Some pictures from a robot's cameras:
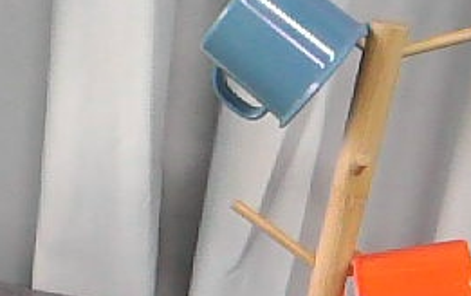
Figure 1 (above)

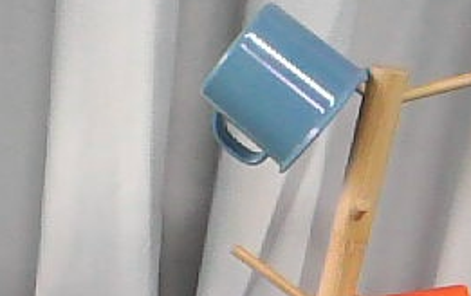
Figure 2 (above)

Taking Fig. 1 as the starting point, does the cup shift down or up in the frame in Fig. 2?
down

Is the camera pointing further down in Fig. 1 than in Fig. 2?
yes

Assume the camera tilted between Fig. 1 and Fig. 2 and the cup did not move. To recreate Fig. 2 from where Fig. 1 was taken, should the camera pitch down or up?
up

